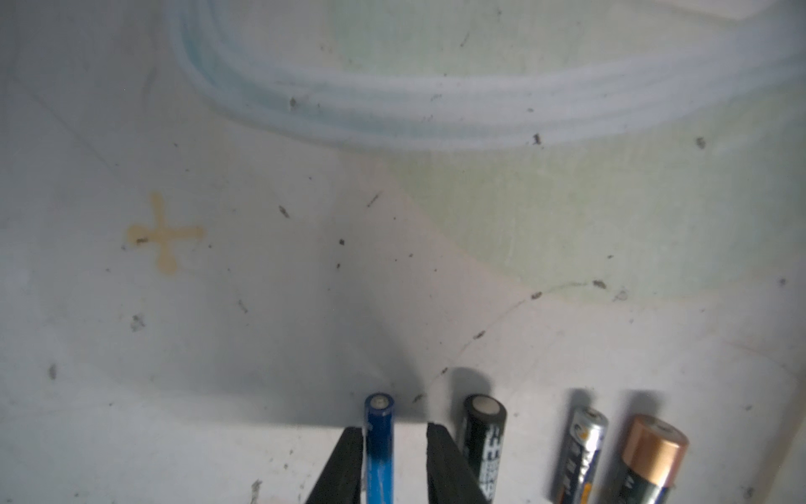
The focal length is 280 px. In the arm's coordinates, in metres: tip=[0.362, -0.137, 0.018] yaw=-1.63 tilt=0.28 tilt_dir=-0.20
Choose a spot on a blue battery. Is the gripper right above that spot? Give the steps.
Blue battery: pixel (379, 405)
Spot straight below the gripper: (394, 427)
Error right in the picture ~ -0.005 m
Error up in the picture ~ 0.007 m
Picture right, in the arm's axes = (cos(yaw), sin(yaw)) = (cos(-1.63), sin(-1.63)) = (-0.059, -0.998)
Picture up, in the arm's axes = (-sin(yaw), cos(yaw)) = (0.998, -0.059)
Move = error right * picture right + error up * picture up = -0.005 * (-0.059, -0.998) + 0.007 * (0.998, -0.059) = (0.007, 0.005) m
New position = tip + move = (0.362, -0.137) + (0.007, 0.005) = (0.369, -0.132) m
Length of the move = sqrt(0.007**2 + 0.005**2) = 0.009 m
Lined up (within 0.02 m)? 0.009 < 0.02, so yes
